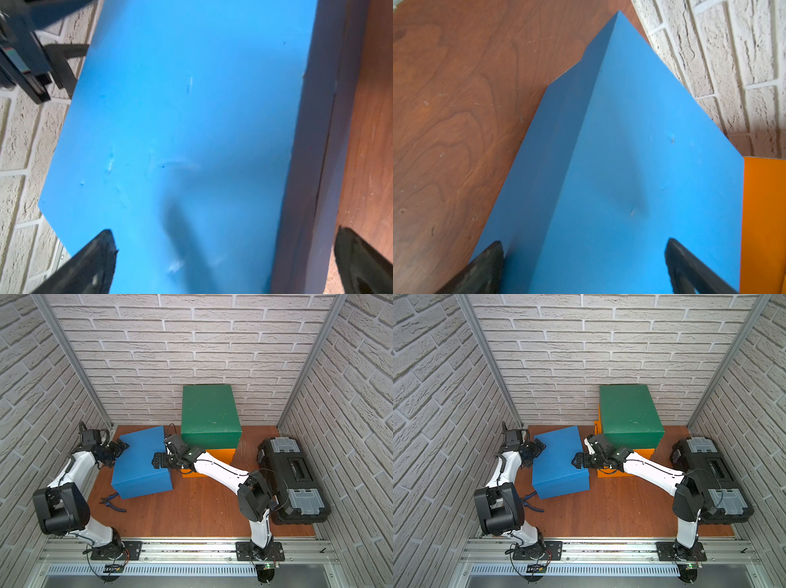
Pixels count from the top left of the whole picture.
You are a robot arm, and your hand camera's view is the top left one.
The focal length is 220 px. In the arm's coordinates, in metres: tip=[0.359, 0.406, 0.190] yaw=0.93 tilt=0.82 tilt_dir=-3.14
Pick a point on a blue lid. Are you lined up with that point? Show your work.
Blue lid: pixel (195, 58)
Where the gripper would land if lowered vertically: (230, 242)
Gap right in the picture ~ -0.020 m
Gap up in the picture ~ 0.081 m
Picture right, in the arm's axes = (cos(yaw), sin(yaw)) = (cos(0.93), sin(0.93)) = (0.598, 0.802)
Picture up, in the arm's axes = (-sin(yaw), cos(yaw)) = (-0.802, 0.598)
Move = gap right * picture right + gap up * picture up = -0.020 * (0.598, 0.802) + 0.081 * (-0.802, 0.598) = (-0.077, 0.032) m
Goal = tip + move = (0.359, 0.406) + (-0.077, 0.032) = (0.282, 0.438) m
Length of the move = sqrt((-0.077)**2 + 0.032**2) = 0.083 m
Lined up (within 0.02 m)? 0.083 >= 0.02, so no
